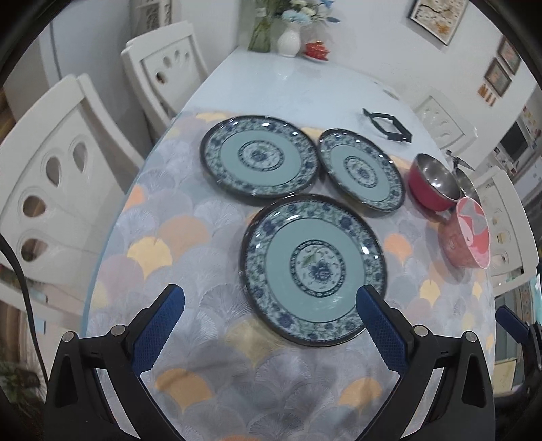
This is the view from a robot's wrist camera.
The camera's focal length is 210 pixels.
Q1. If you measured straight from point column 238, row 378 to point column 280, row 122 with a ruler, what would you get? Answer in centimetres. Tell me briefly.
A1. Best guess: 37.0 cm.

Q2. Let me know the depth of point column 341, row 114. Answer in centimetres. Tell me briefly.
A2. Looks like 43.1 cm.

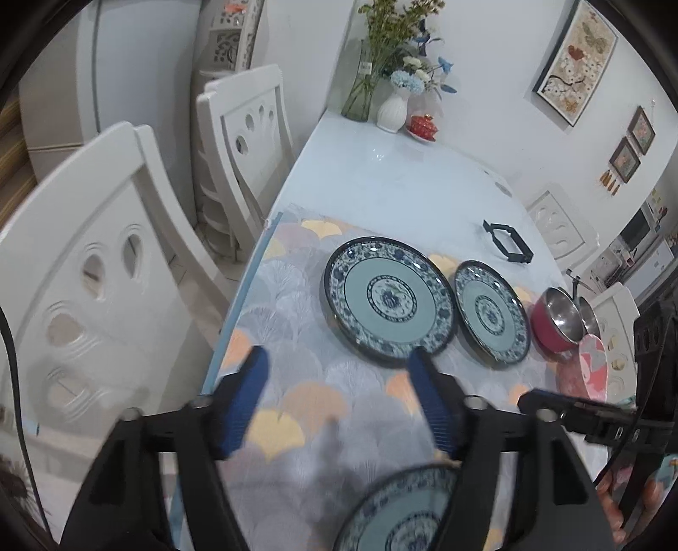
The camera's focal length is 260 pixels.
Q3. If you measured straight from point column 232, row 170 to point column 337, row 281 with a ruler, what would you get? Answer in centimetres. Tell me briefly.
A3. Best guess: 27.7 cm.

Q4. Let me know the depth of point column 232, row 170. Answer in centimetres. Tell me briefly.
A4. Looks like 38.8 cm.

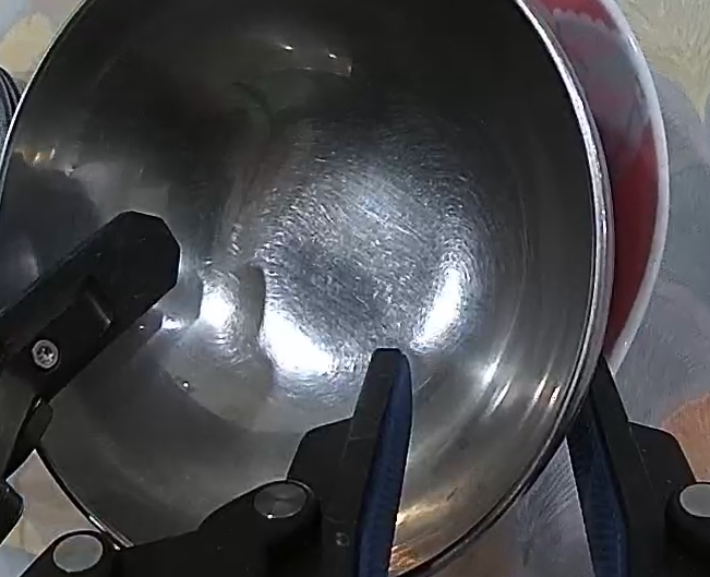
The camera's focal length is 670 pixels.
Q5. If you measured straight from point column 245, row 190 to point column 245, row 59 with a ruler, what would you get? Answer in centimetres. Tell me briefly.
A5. Best guess: 3.1 cm.

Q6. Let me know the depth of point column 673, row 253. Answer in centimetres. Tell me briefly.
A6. Looks like 17.7 cm.

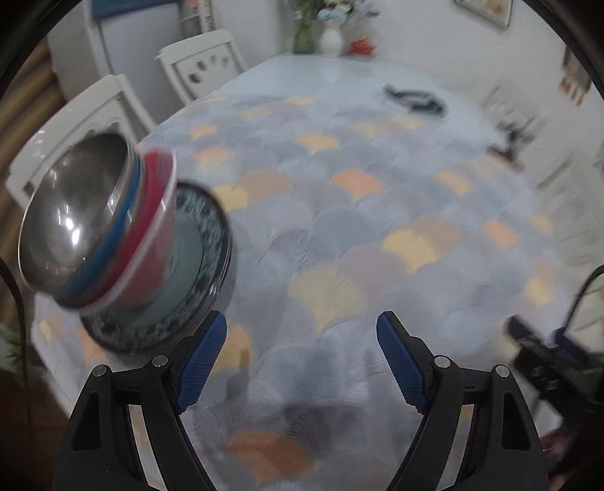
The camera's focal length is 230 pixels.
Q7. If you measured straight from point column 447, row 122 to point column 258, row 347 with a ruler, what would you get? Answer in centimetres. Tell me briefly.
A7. Best guess: 57.1 cm.

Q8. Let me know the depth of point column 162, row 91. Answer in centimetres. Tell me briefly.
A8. Looks like 43.5 cm.

